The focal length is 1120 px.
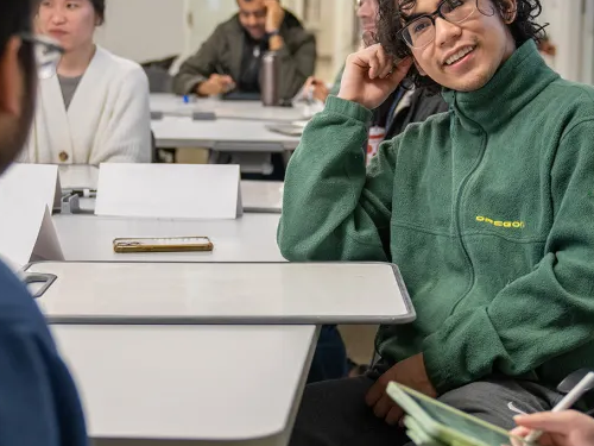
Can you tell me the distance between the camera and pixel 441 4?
1.91 meters

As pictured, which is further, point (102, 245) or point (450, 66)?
point (102, 245)

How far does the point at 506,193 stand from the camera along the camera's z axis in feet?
5.96

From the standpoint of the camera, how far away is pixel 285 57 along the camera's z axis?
17.8ft

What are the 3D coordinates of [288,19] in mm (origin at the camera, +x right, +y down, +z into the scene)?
(-48, -1090, 5957)

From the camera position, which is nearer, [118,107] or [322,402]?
[322,402]

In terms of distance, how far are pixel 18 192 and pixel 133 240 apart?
256 millimetres

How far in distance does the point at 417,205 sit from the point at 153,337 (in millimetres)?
661

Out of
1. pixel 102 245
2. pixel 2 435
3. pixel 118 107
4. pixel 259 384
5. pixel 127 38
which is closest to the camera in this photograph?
pixel 2 435

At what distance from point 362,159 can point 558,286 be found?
20.3 inches

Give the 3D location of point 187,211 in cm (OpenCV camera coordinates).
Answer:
(-25, -3, 250)

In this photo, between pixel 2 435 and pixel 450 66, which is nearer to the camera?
pixel 2 435

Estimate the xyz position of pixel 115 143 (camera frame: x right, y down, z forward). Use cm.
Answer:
(-53, -23, 324)

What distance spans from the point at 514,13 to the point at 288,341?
80 cm

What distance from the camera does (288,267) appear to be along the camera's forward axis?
1909 millimetres

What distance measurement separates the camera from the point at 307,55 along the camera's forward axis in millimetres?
5841

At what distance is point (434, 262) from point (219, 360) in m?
0.65

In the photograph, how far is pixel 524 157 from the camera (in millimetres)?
1813

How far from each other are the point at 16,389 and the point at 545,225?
46.6 inches

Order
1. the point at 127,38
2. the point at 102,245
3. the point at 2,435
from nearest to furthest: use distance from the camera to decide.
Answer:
the point at 2,435
the point at 102,245
the point at 127,38

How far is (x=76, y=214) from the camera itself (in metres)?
2.55

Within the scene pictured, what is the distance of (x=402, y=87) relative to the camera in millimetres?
2619

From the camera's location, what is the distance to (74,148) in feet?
10.7
